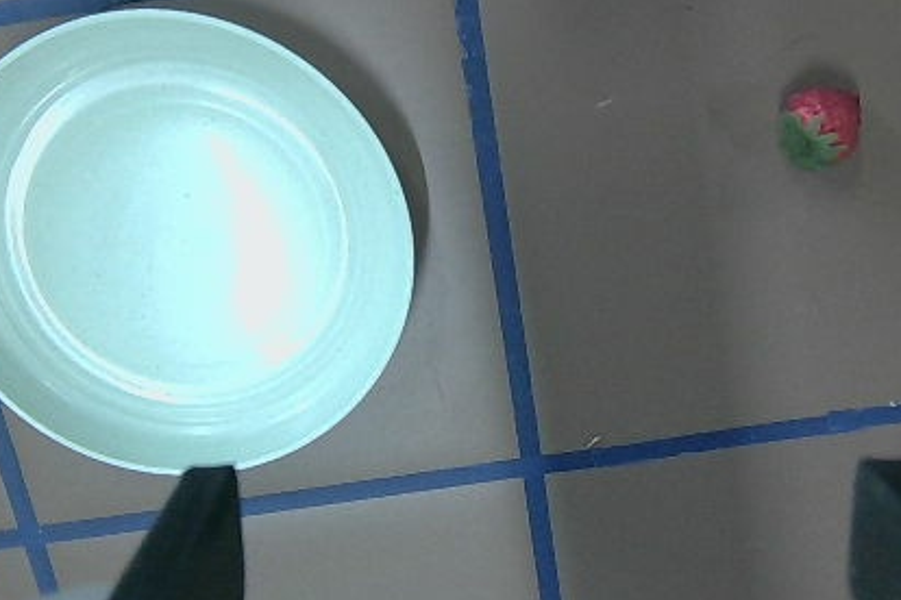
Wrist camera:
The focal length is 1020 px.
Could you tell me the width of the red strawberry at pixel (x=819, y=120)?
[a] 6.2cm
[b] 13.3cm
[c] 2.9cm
[c] 2.9cm
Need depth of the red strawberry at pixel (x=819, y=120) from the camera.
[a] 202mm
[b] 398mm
[b] 398mm
